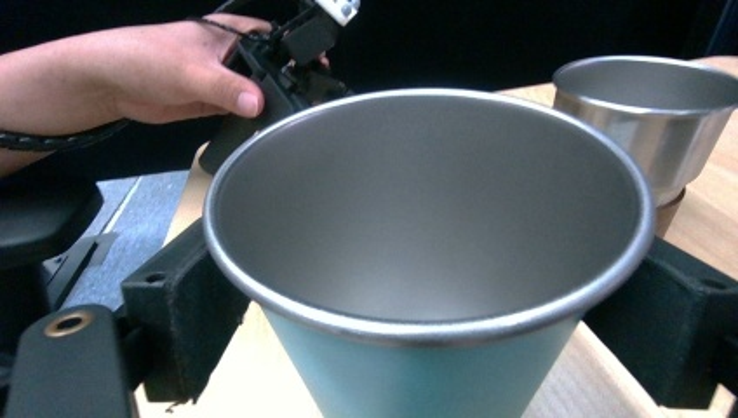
### how far away is the spot at [714, 133] from the camera in this shot
Tell me briefly.
The spot at [714, 133] sits about 16.0 centimeters away.

### How far does the camera sit from the spot at [538, 70]? Tell me briefly.
Its depth is about 117.8 centimeters.

### Report the depth value at the spot at [65, 230]. Tell me briefly.
The depth is 26.0 centimeters.

